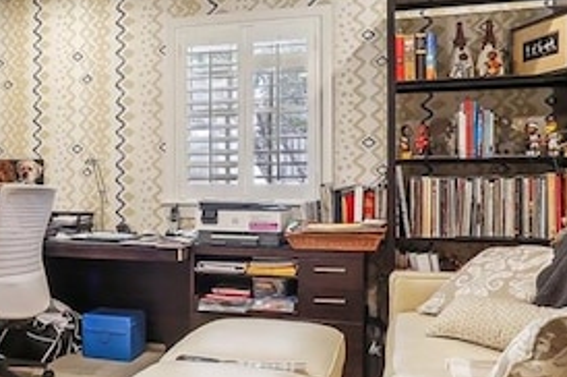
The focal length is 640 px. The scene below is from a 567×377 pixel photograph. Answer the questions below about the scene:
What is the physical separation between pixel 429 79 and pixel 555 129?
0.67 m

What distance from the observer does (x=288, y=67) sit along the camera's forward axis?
3.98 m

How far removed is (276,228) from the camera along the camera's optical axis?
139 inches

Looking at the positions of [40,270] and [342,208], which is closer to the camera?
[40,270]

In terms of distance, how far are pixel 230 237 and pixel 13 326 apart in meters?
1.27

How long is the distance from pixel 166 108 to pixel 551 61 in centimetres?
218

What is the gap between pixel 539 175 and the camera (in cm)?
366

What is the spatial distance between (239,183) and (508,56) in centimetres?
166

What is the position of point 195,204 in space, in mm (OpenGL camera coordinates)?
(-581, -101, -4081)

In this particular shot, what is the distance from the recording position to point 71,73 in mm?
4247

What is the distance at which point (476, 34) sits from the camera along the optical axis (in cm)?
381

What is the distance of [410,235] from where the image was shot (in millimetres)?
3571

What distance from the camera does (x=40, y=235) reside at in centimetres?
312

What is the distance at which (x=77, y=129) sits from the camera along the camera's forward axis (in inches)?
167

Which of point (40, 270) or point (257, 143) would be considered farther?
point (257, 143)

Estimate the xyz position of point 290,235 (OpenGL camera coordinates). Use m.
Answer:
(0.02, -0.25, -3.45)

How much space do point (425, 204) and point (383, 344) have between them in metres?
0.78

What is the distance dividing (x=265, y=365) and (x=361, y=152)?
2.05 meters

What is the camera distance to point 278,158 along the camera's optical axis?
13.0ft

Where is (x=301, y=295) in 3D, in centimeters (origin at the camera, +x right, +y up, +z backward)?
(8, -57, -344)

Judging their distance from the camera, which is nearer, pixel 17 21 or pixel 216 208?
pixel 216 208
